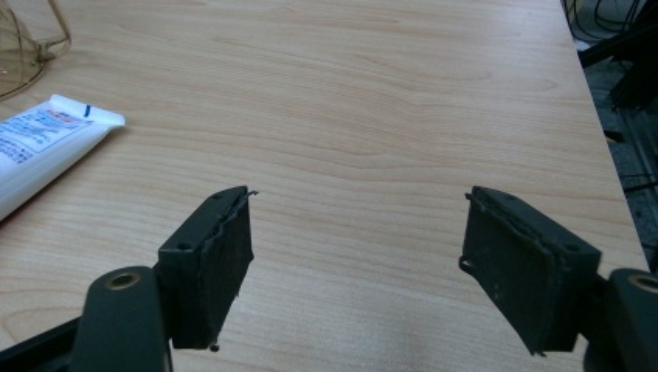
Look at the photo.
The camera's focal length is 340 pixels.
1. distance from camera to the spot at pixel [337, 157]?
193 mm.
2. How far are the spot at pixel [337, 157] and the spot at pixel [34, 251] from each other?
157 mm.
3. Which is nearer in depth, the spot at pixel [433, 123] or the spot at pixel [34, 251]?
The spot at pixel [34, 251].
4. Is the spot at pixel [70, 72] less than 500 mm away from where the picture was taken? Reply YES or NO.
YES.
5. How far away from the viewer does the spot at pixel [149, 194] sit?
180 mm.
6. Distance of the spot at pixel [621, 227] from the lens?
162 mm.
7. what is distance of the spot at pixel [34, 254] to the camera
160 mm.
